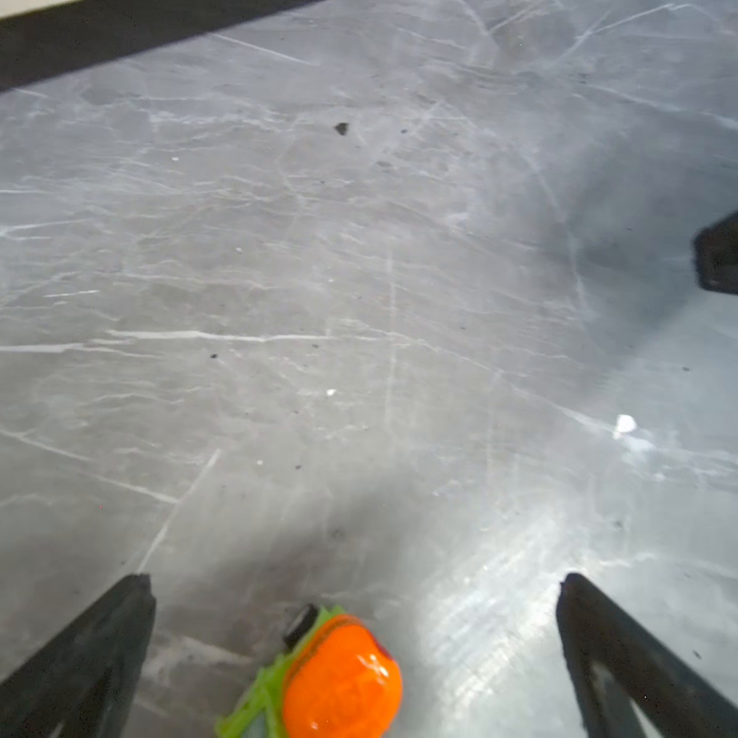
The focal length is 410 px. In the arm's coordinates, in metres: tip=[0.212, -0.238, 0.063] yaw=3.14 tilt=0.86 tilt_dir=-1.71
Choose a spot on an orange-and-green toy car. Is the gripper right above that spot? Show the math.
Orange-and-green toy car: pixel (339, 678)
Going straight down, the gripper lands at: (326, 579)
Error right in the image: about 0.000 m
Error up in the image: about -0.019 m
Image right, in the arm's axes = (cos(yaw), sin(yaw)) = (cos(3.14), sin(3.14)) = (-1.000, 0.002)
Image up, in the arm's axes = (-sin(yaw), cos(yaw)) = (-0.002, -1.000)
Move = error right * image right + error up * image up = 0.000 * (-1.000, 0.002) + (-0.019) * (-0.002, -1.000) = (0.000, 0.019) m
Goal = tip + move = (0.212, -0.238) + (0.000, 0.019) = (0.212, -0.219) m
Length of the move = sqrt(0.000^2 + 0.019^2) = 0.019 m
Lined up (within 0.02 m)? 0.019 < 0.02, so yes
